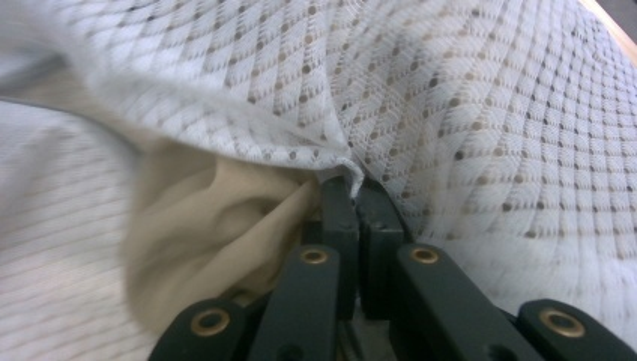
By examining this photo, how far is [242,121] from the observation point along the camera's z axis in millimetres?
96

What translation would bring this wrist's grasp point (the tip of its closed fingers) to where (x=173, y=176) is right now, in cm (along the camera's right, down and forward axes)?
(-6.4, -0.8, 1.3)

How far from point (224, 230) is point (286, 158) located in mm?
32

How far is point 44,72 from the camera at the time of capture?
14.5cm

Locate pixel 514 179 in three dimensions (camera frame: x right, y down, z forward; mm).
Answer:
(51, 0, 85)

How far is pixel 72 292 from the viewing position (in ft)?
0.36

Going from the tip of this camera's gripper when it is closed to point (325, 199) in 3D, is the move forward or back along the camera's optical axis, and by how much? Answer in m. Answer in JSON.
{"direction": "back", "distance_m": 0.020}

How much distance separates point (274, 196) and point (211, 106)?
3.5 centimetres

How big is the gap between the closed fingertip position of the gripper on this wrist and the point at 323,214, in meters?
0.03

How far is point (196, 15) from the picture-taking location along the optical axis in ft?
0.32

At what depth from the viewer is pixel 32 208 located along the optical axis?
0.370 feet

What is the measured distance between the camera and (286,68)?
9.3 cm

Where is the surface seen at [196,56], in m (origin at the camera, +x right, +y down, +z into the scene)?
(-0.036, -0.036, 0.095)

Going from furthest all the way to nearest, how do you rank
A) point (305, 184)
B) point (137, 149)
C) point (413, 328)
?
point (137, 149) → point (305, 184) → point (413, 328)

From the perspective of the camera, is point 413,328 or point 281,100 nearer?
point 413,328

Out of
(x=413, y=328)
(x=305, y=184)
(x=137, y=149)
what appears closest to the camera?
(x=413, y=328)

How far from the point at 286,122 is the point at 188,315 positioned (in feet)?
0.18

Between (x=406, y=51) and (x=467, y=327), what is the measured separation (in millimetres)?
73

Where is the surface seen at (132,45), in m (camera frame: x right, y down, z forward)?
(-0.054, -0.039, 0.094)

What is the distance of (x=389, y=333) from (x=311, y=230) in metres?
0.03

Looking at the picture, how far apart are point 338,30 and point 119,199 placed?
0.10 meters

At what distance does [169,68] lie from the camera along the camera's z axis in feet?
0.31

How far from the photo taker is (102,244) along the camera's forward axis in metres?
0.12

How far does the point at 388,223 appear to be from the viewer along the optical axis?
0.08 meters

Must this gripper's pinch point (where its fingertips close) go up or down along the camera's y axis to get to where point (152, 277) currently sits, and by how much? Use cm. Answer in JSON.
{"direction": "down", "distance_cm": 2.4}

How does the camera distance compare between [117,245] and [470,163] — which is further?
[117,245]

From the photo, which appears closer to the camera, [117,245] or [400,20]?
[400,20]
